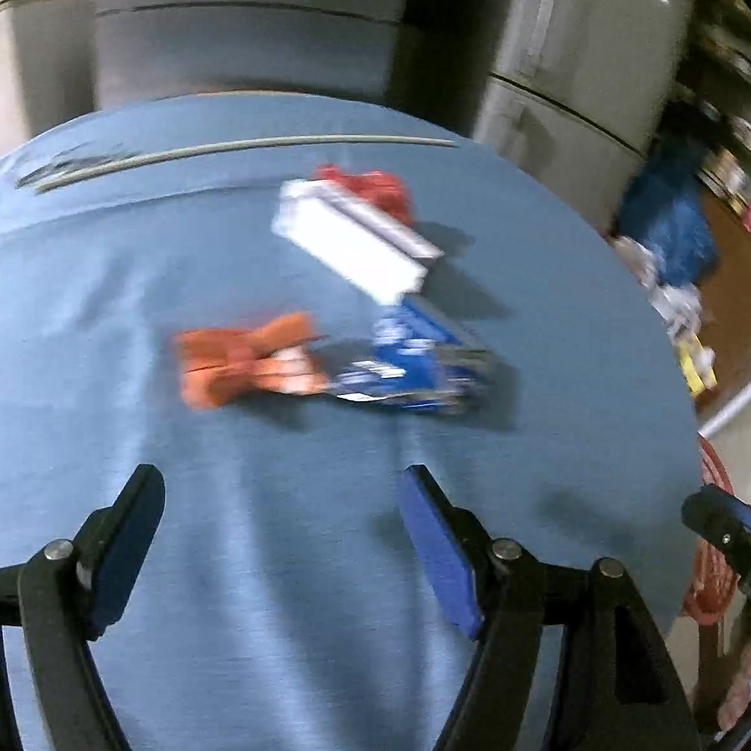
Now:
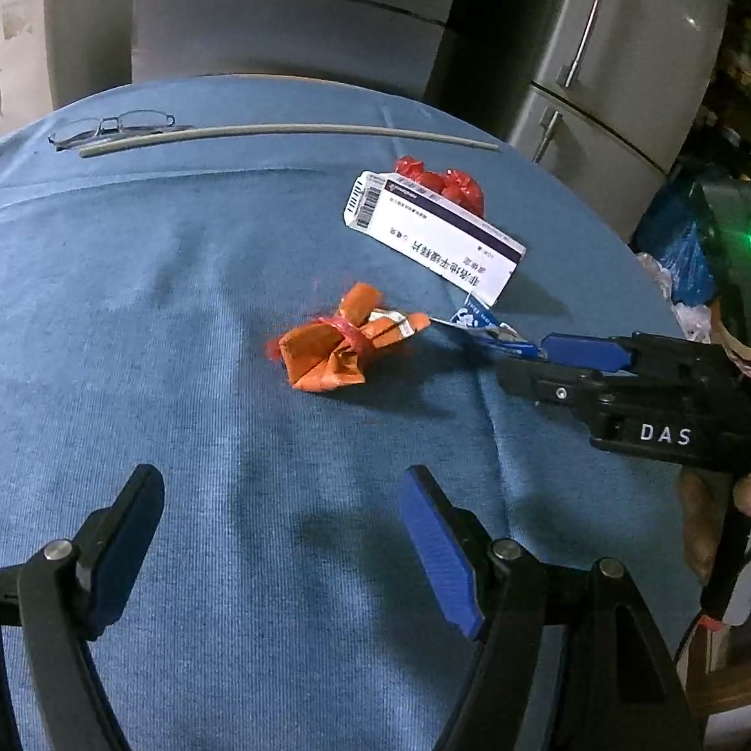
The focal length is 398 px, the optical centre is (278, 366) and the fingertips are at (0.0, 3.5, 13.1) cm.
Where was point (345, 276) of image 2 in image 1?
[260, 287]
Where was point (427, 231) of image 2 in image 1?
[338, 236]
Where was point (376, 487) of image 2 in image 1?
[274, 486]
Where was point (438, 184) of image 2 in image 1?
[355, 187]
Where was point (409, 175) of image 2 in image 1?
[326, 182]
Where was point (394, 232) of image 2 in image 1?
[312, 240]
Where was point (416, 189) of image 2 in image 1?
[327, 195]
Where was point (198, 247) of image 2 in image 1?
[125, 272]
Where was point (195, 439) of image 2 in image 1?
[105, 444]
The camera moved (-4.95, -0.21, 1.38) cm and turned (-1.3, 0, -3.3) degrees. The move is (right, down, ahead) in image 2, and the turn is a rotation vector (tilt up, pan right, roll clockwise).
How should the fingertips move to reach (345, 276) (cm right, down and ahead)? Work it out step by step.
Match in image 1: (260, 287)
Lens distortion: small
With the camera's turn undone = (260, 287) rotated by (1.3, 0, 3.3) degrees = (265, 277)
Shift in x = 265 − 345 = -80 px
Pixels from centre = 265 − 278 = -13 px
Depth = (focal length × move right − pixels from centre × move ahead) ÷ shift = (398 × (-4.95) − (-13) × 1.38) ÷ (-80) = (-1970.1 − (-17.94)) ÷ (-80) = -1952.16 ÷ (-80) = 24.4 cm
Right of the camera ≈ 4.2 cm
Down from the camera ≈ -5.7 cm
Offset = (right, down, depth) − fingertips = (4.2, -5.7, 24.4) − (0.0, 3.5, 13.1) = (4.2, -9.2, 11.3) cm
Between the fingers? no
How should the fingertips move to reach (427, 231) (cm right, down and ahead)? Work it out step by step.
Match in image 1: (338, 236)
Lens distortion: too large to triangulate
Depth by eye ≈ 23.7 cm
Right of the camera ≈ 9.8 cm
Down from the camera ≈ -8.9 cm
Offset = (right, down, depth) − fingertips = (9.8, -8.9, 23.7) − (0.0, 3.5, 13.1) = (9.8, -12.4, 10.6) cm
Between the fingers? no
